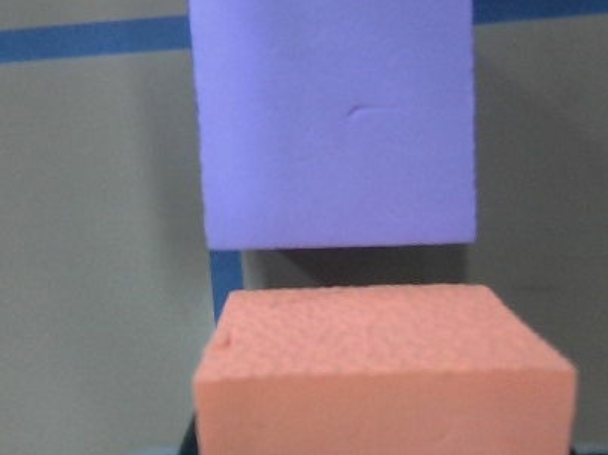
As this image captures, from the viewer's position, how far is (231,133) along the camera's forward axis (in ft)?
0.505

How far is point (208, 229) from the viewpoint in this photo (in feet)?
0.514

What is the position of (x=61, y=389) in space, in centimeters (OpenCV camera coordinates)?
(-7.9, 5.3, 22.9)

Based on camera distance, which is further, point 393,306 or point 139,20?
point 139,20

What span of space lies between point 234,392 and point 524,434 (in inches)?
1.74

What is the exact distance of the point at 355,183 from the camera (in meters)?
0.154

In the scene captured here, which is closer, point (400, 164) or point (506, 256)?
point (400, 164)

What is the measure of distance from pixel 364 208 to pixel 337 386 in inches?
2.29

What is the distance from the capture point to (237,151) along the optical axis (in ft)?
0.506

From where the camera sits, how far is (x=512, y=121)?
0.691 feet

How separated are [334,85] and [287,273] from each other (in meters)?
0.083

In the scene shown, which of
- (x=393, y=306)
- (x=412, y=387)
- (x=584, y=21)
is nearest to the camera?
(x=412, y=387)

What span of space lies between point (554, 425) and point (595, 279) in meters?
0.121

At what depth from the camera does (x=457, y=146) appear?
0.152 meters

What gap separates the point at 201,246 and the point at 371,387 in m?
0.126

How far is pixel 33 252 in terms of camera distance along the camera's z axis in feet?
0.738

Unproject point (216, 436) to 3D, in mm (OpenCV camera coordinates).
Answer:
(-13, 31, 106)

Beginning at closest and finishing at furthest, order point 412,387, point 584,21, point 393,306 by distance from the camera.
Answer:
point 412,387 → point 393,306 → point 584,21

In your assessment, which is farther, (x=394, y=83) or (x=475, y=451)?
(x=394, y=83)

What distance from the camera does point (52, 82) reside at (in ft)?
0.719

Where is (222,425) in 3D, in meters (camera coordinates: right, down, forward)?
(-0.012, 0.030, 0.105)

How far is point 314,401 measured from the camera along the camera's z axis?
0.342 feet

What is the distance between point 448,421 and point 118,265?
14.4 centimetres
